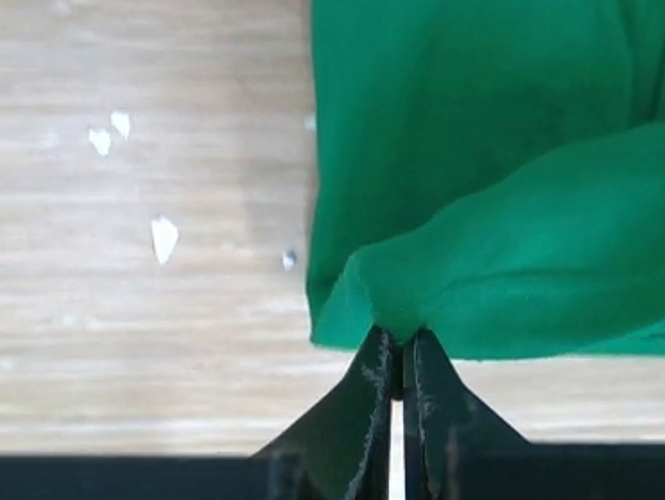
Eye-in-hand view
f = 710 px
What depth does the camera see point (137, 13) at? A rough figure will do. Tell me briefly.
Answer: The range from the camera to point (137, 13) is 0.24 m.
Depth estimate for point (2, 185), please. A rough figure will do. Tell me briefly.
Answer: The z-distance from the camera to point (2, 185) is 0.27 m.
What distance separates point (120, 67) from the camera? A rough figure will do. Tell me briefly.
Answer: The distance from the camera to point (120, 67) is 0.25 m.
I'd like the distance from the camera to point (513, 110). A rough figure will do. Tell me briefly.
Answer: From where the picture was taken, point (513, 110) is about 0.25 m away.
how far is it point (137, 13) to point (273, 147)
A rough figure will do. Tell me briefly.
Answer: The Euclidean distance from point (137, 13) to point (273, 147) measures 0.06 m.
